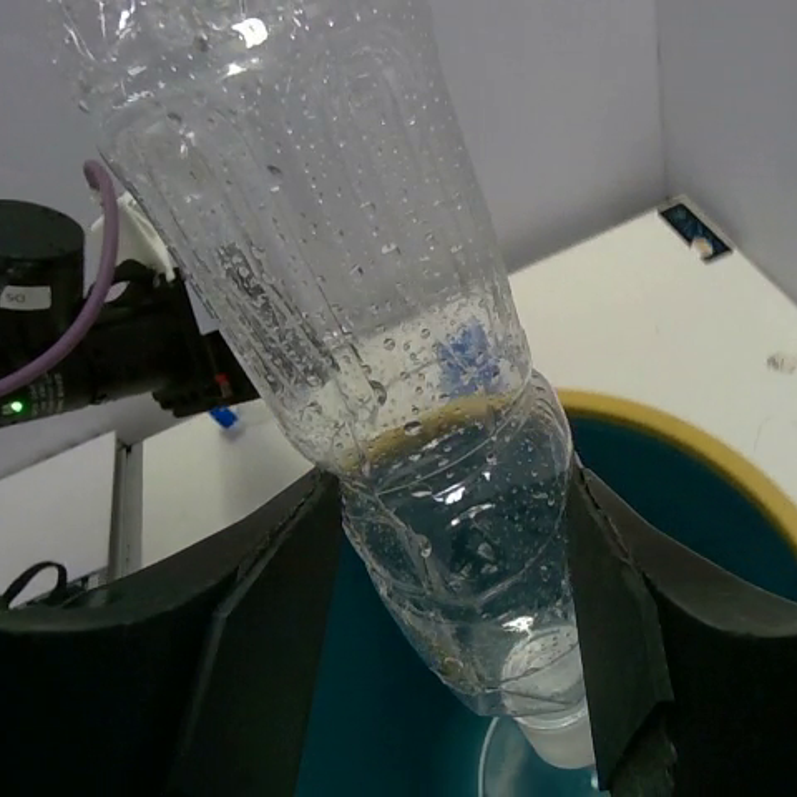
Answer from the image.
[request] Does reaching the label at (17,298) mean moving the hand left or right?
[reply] From what I can see, left.
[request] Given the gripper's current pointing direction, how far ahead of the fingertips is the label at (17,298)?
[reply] 15.8 centimetres in the pointing direction.
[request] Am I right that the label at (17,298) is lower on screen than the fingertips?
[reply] No.
